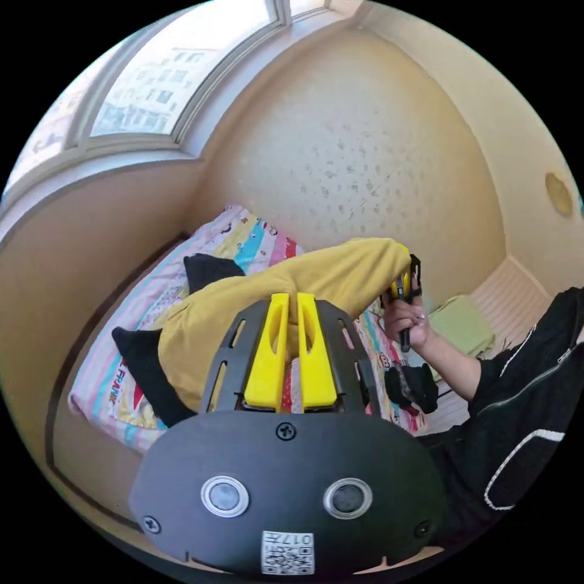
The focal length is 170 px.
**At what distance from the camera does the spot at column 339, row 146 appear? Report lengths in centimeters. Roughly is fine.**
93

